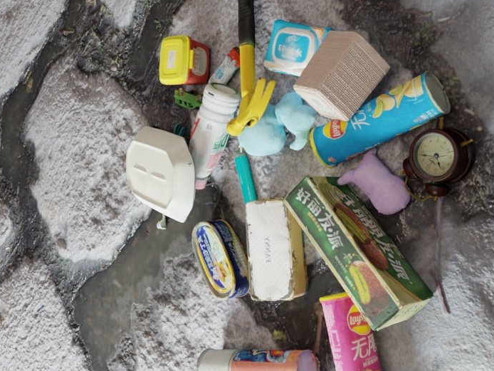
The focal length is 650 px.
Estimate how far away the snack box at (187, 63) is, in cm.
124.4
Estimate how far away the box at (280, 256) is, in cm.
109.5
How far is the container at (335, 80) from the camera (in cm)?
100.1
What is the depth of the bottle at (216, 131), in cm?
120.1
